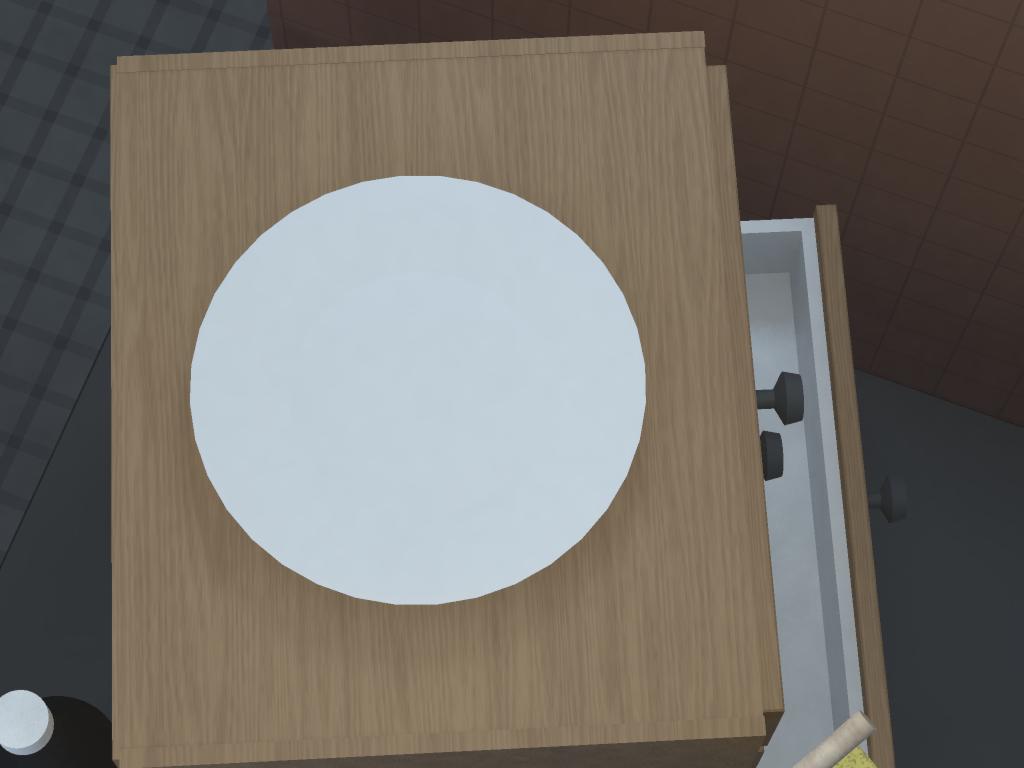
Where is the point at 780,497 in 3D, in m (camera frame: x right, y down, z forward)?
(0.161, 0.068, 1.559)

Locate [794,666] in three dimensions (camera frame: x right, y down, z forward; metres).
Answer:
(0.166, 0.166, 1.524)

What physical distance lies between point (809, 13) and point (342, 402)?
0.470 meters

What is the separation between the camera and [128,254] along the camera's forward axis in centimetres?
130.2

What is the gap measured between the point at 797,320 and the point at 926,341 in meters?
0.413

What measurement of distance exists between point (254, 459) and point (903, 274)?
2.466 ft

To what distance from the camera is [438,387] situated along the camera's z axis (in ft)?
4.184

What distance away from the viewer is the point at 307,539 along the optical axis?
48.79 inches

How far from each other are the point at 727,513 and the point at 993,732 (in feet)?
1.444

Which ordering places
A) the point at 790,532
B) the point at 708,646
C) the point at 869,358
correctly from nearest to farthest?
the point at 708,646 → the point at 790,532 → the point at 869,358

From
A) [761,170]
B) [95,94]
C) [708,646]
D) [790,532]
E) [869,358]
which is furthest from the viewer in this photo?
[95,94]

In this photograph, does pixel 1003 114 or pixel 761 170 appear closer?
pixel 1003 114

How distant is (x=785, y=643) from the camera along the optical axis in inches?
60.19

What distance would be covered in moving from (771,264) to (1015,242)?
0.249m

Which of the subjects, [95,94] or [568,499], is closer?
[568,499]

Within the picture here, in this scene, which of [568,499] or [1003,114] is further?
[1003,114]

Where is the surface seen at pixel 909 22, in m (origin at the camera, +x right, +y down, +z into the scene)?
(0.237, -0.216, 1.548)

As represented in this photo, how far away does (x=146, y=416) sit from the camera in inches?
50.11

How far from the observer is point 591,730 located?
1.222 m

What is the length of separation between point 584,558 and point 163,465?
210 mm

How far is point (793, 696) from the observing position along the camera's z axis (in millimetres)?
1518

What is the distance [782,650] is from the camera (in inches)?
60.14

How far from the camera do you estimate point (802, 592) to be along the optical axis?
1.539m
